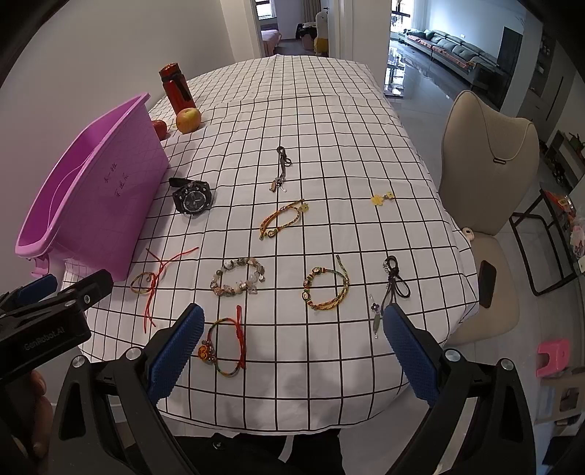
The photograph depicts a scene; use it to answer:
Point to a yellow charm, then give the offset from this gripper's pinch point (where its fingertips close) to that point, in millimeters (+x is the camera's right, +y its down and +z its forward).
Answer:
(380,199), offset (139, -116, 208)

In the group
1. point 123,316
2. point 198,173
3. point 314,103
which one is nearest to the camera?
point 123,316

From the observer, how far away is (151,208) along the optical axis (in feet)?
1.250

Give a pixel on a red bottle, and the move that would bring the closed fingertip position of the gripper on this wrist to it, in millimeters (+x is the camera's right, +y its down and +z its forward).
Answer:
[176,90], offset (-357, -519, 355)

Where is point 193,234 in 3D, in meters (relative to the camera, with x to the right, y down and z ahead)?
(-0.162, -0.024, 0.340)

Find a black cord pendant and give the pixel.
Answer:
(391, 285)

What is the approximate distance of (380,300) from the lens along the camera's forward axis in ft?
0.879

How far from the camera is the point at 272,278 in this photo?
29.5 centimetres

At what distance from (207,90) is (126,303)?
2.559 feet

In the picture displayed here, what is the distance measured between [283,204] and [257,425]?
31.8cm

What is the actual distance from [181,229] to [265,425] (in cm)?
32.4

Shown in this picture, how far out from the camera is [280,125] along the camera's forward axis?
1.511 ft

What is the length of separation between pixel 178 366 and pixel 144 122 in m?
0.439

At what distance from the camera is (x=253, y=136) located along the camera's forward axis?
446 mm

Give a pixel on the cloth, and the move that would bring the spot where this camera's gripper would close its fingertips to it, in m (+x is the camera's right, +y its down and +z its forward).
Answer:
[329,120], offset (0.083, -0.335, 0.326)

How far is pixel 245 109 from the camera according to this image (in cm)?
51.6

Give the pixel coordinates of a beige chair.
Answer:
(486, 190)

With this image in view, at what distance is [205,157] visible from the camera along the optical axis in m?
0.428

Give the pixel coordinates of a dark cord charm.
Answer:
[283, 164]

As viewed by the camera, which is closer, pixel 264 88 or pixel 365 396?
pixel 365 396

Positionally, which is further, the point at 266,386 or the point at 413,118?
the point at 413,118

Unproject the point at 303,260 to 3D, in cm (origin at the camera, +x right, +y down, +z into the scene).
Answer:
(1.3, 1.6, 30.3)

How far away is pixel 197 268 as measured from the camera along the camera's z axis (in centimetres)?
31.1
